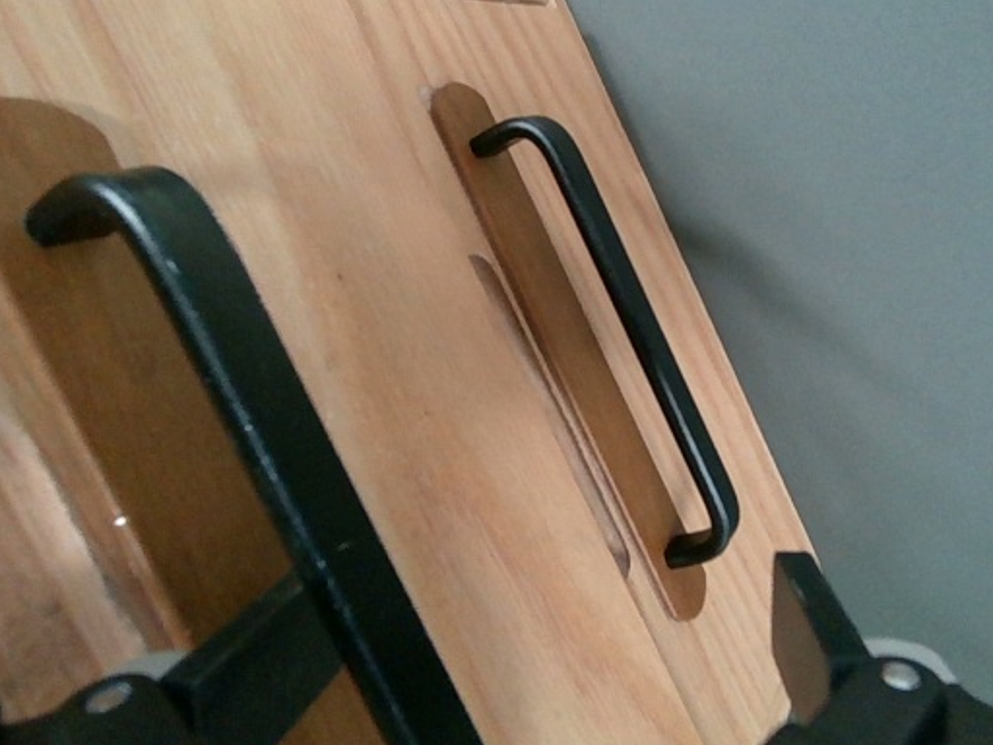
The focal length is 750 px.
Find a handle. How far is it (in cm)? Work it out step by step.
Location: (165, 222)
Edges: (87, 175), (480, 739)
Apparent span = √((480 - 87)² + (739 - 175)²) = 687 px
Physical span ≈ 10.5 cm
Depth = focal length · physical span / apparent span = 750 · 10.5 / 687 = 11.5 cm
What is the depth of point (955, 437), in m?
0.342
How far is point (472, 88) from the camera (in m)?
0.264
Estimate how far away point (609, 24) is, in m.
0.358
